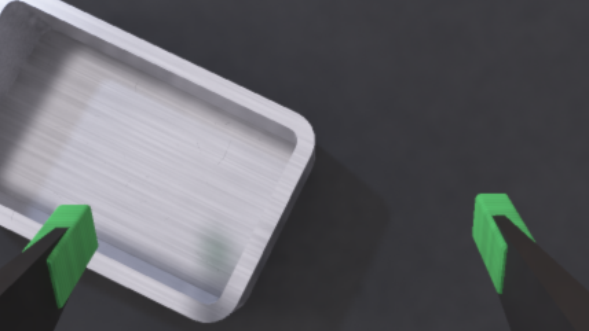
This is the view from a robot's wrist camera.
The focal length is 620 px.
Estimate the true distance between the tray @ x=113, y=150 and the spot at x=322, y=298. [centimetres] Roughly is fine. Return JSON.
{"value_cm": 11}
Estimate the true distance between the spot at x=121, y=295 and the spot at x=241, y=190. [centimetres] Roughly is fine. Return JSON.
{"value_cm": 7}
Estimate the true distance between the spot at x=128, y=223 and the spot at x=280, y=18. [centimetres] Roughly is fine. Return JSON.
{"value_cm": 11}
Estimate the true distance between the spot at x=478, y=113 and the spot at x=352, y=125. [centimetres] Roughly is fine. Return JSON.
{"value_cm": 6}
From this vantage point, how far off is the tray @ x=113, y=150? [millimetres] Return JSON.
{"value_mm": 273}
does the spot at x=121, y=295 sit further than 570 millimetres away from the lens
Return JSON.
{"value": false}
